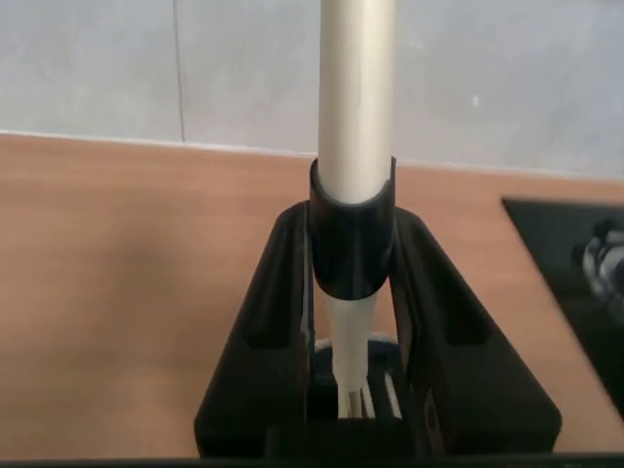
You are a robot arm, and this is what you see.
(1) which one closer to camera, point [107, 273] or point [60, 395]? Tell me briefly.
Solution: Of the two, point [107, 273] and point [60, 395], the one nearest the camera is point [60, 395].
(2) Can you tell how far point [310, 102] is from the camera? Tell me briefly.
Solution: Point [310, 102] lies at roughly 607 millimeters from the camera.
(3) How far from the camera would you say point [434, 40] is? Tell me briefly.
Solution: From the viewpoint of this photo, point [434, 40] is 537 millimeters away.
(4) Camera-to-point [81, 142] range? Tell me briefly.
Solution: Point [81, 142] appears at a camera distance of 600 millimeters.
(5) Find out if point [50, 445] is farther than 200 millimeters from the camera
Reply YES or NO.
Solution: YES
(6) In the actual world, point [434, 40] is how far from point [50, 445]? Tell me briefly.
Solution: Between point [434, 40] and point [50, 445], the distance is 593 millimeters.
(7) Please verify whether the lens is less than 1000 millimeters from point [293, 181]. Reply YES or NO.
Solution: YES
